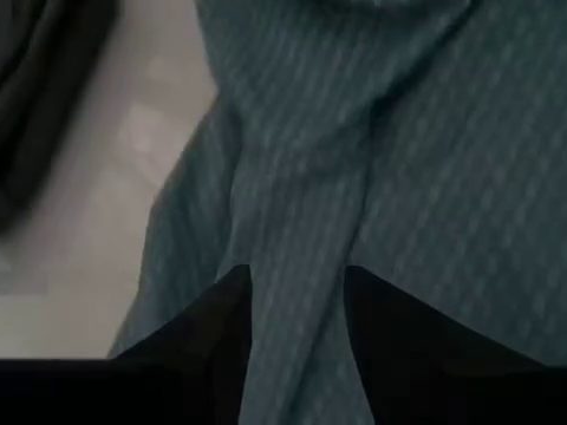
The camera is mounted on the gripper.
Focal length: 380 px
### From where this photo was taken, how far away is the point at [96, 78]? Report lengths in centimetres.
28.4

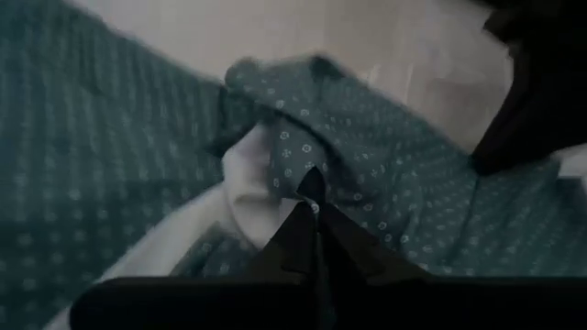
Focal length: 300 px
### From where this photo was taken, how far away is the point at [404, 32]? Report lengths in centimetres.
27.0

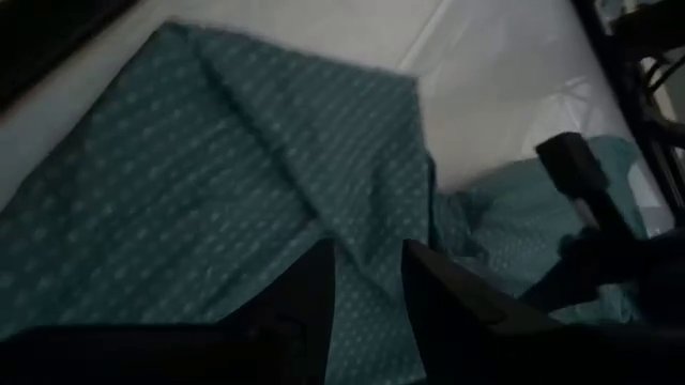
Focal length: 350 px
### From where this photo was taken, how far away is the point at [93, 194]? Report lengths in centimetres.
15.1

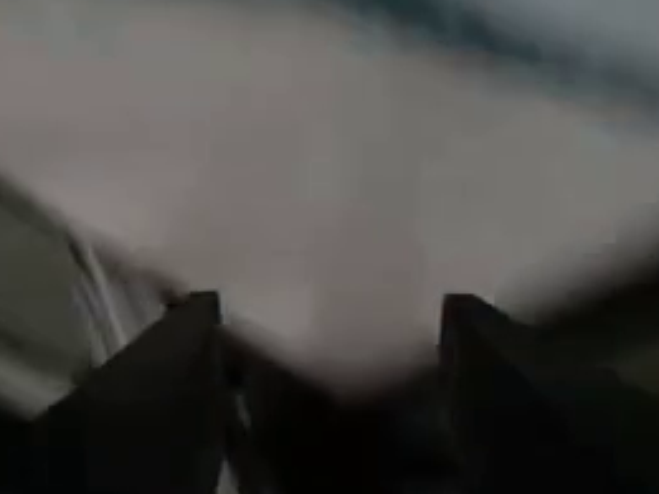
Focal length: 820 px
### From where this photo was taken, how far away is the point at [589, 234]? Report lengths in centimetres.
21.2

